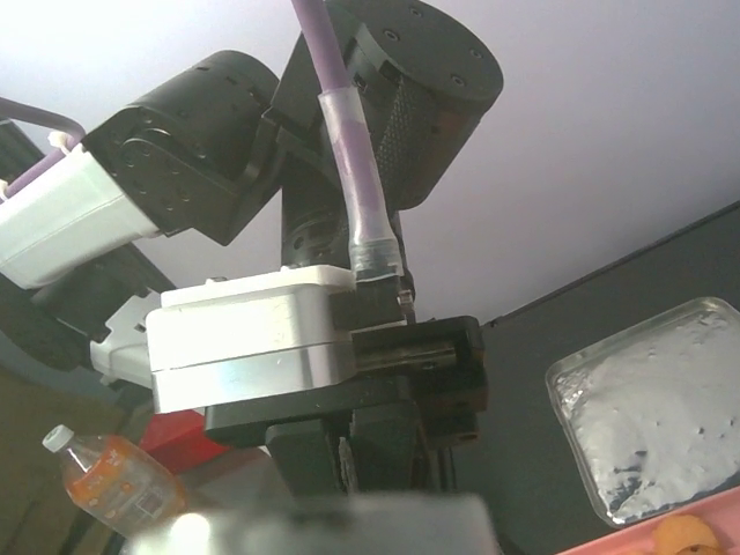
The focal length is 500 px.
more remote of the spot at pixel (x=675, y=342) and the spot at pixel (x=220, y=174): The spot at pixel (x=675, y=342)
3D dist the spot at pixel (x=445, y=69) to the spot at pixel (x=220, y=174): 10.3 centimeters
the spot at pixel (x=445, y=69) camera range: 16.3 centimeters
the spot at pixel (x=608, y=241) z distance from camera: 65.4 centimeters
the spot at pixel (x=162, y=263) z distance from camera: 70.8 centimeters
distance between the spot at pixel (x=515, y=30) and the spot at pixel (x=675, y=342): 36.6 centimeters
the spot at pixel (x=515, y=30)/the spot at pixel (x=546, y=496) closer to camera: The spot at pixel (x=546, y=496)
